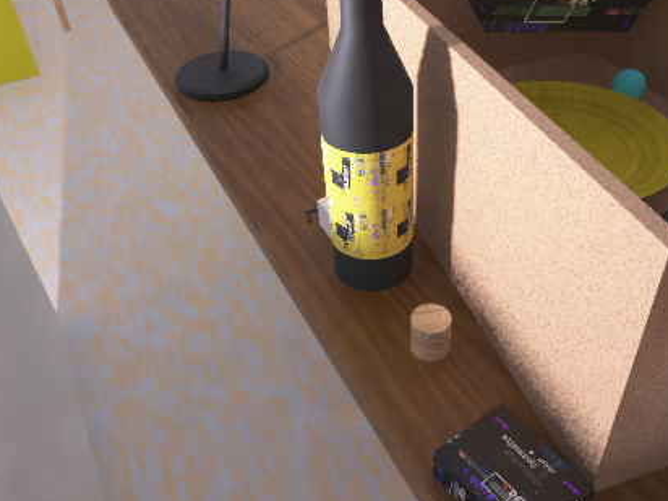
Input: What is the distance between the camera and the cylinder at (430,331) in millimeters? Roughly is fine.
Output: 527 mm
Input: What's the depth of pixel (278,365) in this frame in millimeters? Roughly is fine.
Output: 1574 mm
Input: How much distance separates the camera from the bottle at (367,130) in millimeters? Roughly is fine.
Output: 502 mm
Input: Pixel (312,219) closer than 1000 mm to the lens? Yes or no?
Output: yes
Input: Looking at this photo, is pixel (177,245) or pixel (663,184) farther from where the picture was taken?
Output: pixel (177,245)
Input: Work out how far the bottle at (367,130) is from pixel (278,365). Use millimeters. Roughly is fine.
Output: 1141 mm
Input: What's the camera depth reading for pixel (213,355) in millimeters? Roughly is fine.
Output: 1612 mm
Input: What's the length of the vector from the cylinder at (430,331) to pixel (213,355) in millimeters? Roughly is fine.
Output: 1160 mm
